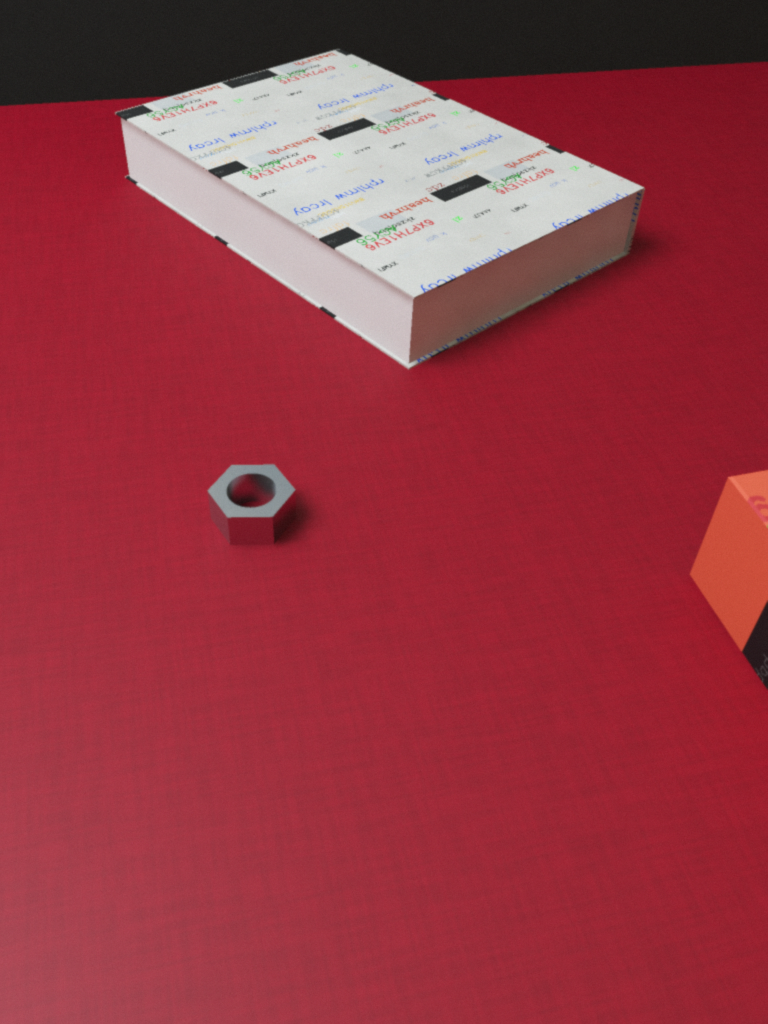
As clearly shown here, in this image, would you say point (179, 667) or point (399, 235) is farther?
point (399, 235)

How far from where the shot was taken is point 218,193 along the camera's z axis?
45.2 cm

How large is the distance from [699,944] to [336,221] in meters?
0.31

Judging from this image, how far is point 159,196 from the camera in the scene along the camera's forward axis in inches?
19.54

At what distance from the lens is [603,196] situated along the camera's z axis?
17.44 inches

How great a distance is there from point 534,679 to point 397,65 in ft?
2.07

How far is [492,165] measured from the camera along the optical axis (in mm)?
461

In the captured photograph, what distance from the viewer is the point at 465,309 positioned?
1.341ft

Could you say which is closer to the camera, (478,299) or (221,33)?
(478,299)

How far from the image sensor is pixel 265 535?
324mm

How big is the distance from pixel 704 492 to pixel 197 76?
568mm

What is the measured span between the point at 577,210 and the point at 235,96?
0.655 ft

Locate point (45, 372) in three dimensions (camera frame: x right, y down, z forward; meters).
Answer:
(-0.137, -0.057, 0.390)

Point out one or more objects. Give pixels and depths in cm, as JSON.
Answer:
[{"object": "nut", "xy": [252, 490], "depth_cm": 33.8}]

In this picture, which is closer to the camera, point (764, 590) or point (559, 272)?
point (764, 590)

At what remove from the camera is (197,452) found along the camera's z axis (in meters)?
0.36

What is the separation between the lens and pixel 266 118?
1.604ft

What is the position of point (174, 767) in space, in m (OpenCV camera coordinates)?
(-0.058, 0.071, 0.267)
